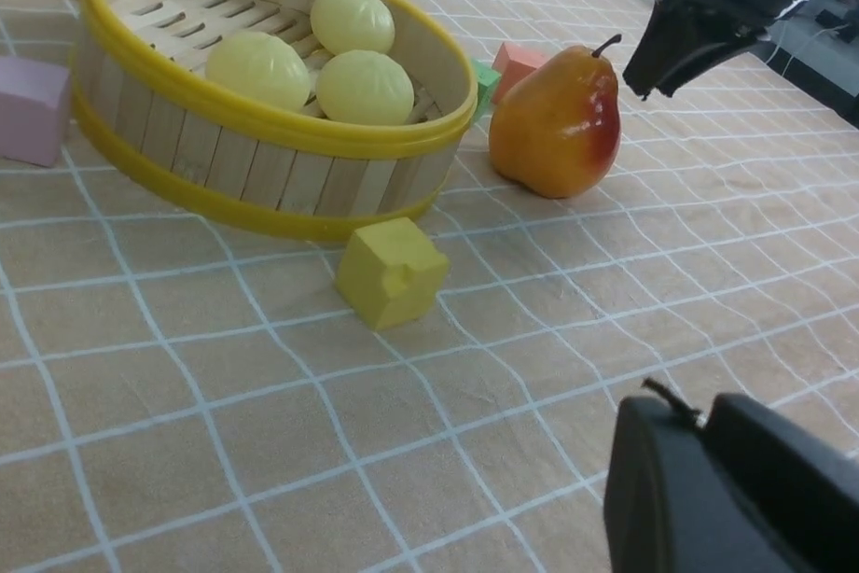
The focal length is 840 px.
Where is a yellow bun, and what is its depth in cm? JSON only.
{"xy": [256, 65], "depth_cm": 42.5}
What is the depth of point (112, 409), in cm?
30.3
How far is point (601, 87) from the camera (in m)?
0.51
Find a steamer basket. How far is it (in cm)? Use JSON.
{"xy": [288, 174], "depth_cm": 39.9}
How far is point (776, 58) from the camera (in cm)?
136.4
